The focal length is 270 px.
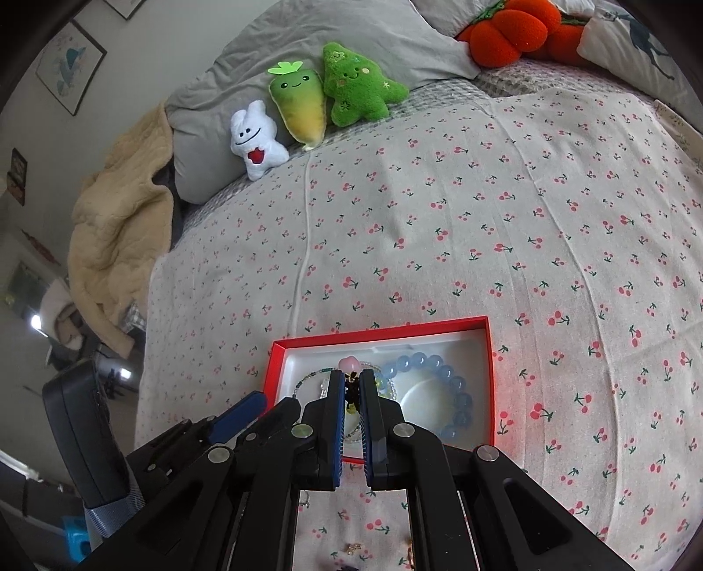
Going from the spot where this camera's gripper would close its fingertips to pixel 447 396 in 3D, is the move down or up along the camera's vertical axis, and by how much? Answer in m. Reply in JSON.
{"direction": "down", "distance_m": 0.020}

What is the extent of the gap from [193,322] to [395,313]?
37.0cm

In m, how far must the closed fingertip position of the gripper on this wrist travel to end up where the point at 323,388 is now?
0.086

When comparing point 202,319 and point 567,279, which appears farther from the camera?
point 202,319

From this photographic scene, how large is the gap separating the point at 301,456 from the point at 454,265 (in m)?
0.209

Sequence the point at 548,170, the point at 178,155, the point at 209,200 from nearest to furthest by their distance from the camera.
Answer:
the point at 548,170, the point at 178,155, the point at 209,200

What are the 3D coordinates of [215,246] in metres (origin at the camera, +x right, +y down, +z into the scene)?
(-0.256, -0.116, 0.449)

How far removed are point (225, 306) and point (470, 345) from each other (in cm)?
34.4

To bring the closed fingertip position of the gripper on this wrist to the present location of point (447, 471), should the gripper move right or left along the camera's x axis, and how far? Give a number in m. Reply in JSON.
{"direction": "right", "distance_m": 0.023}

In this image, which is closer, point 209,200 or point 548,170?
point 548,170

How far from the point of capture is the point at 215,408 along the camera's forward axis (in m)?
0.296

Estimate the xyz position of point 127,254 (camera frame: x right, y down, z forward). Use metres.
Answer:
(-0.810, -0.195, 0.709)

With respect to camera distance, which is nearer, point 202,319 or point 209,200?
point 202,319

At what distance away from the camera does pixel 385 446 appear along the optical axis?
7.3cm

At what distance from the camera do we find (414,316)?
233 mm

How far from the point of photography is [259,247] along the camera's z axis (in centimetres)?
39.2

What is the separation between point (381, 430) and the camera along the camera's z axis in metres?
0.079

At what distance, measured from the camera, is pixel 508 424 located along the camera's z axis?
0.524 feet

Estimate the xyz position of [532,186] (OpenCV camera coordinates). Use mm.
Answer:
(198, -136, 229)

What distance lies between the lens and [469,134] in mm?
272

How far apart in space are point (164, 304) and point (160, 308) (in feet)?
0.083

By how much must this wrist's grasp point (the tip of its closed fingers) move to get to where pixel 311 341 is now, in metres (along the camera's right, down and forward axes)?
(-0.035, -0.010, 0.090)

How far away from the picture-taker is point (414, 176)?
29.4cm

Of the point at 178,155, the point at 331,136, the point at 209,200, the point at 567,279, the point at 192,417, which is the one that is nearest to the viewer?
the point at 567,279

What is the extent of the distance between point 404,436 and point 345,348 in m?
0.137

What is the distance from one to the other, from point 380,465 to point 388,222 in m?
0.267

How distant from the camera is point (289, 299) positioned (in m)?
0.318
